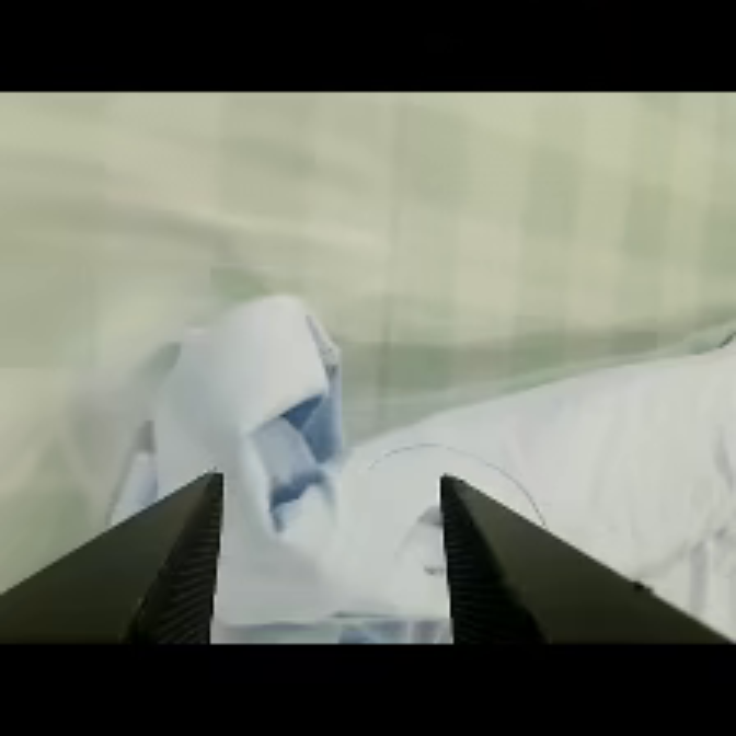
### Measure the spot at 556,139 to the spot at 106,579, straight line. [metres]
0.336 metres

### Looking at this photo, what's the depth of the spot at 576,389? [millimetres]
384 millimetres

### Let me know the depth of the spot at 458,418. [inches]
13.4 inches

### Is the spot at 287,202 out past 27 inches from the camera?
no

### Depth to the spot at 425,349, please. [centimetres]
33.0 centimetres

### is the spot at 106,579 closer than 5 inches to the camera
yes

